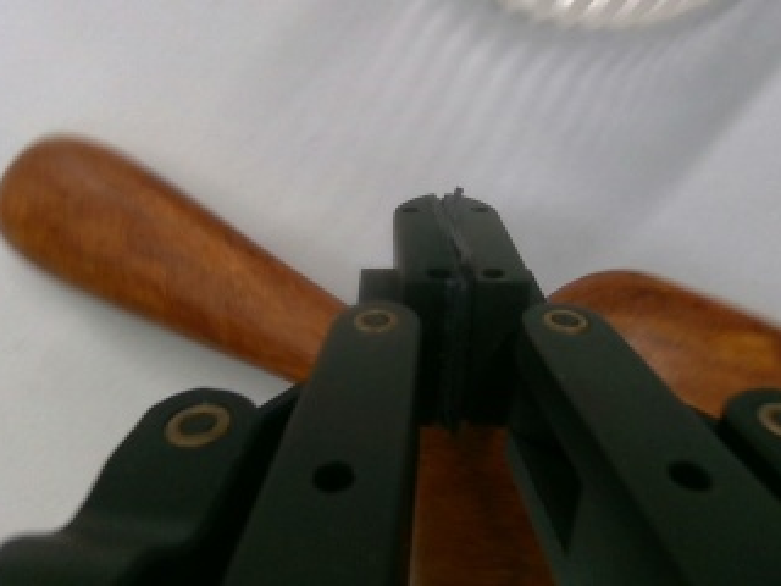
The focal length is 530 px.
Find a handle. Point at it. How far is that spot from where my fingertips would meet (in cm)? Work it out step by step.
Where the fingertips would meet: at (428, 270), depth ≈ 10.8 cm
Handle: at (93, 218), depth ≈ 10.5 cm
Ahead = object depth - fingertip depth = 10.5 - 10.8 = -0.3 cm
Right of the fingertips ≈ -6.7 cm
Down from the fingertips ≈ -1.0 cm
Distance = √(ahead² + right² + down²) = √((-0.3)² + (-6.7)² + (-1.0)²) = 6.8 cm
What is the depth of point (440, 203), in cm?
11.9
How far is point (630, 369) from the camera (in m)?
0.069
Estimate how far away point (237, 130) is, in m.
0.125
